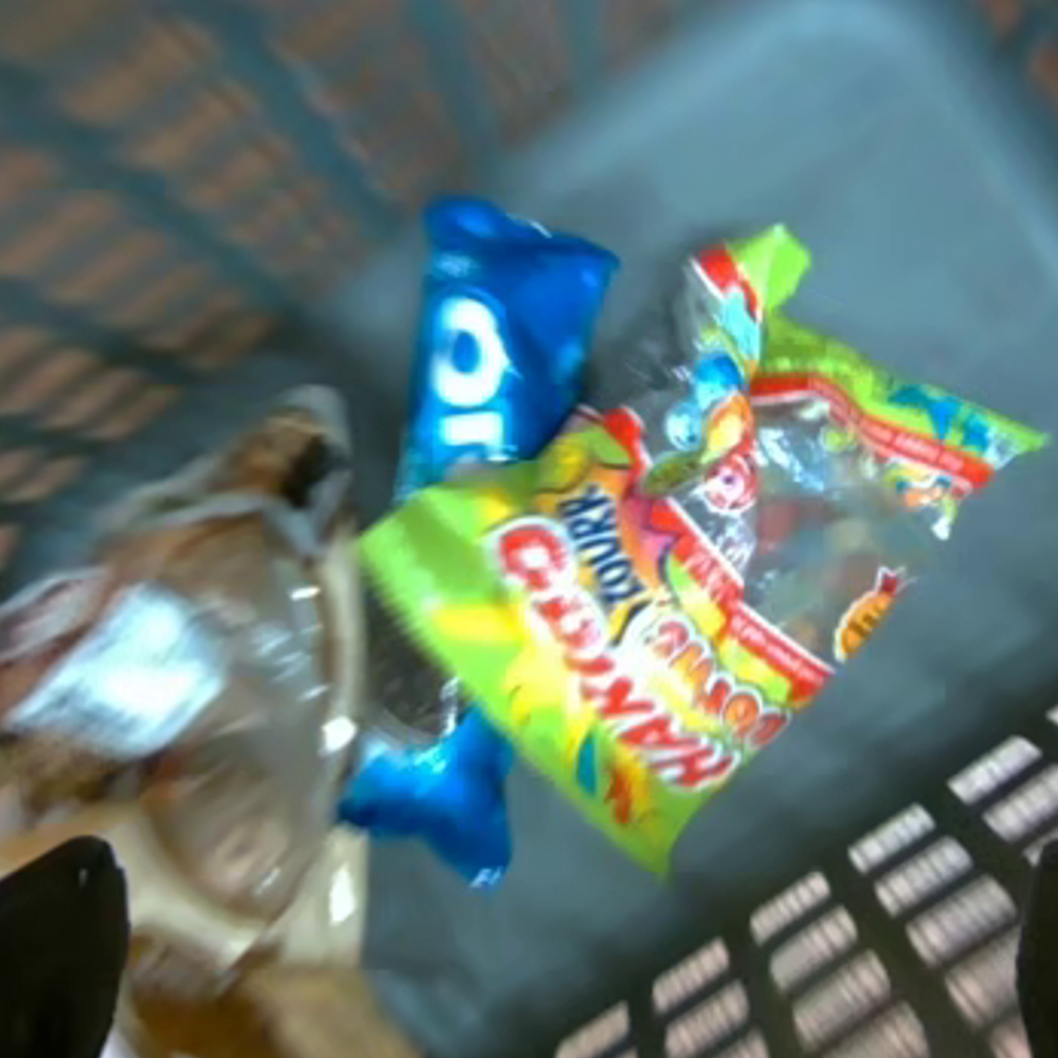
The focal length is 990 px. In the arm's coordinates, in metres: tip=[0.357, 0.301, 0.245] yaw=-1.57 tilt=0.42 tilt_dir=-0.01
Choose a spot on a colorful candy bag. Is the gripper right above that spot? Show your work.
Colorful candy bag: pixel (647, 617)
Spot straight below the gripper: (553, 647)
Error right in the image ≈ 0.026 m
Error up in the image ≈ 0.008 m
Image right, in the arm's axes = (cos(yaw), sin(yaw)) = (cos(-1.57), sin(-1.57)) = (0.001, -1.000)
Image up, in the arm's axes = (-sin(yaw), cos(yaw)) = (1.000, 0.001)
Move = error right × image right + error up × image up = 0.026 × (0.001, -1.000) + 0.008 × (1.000, 0.001) = (0.008, -0.026) m
Goal = tip + move = (0.357, 0.301) + (0.008, -0.026) = (0.365, 0.275) m
Length of the move = √(0.008² + (-0.026)²) = 0.027 m
Lined up (within 0.02 m)? 0.027 ≥ 0.02, so no
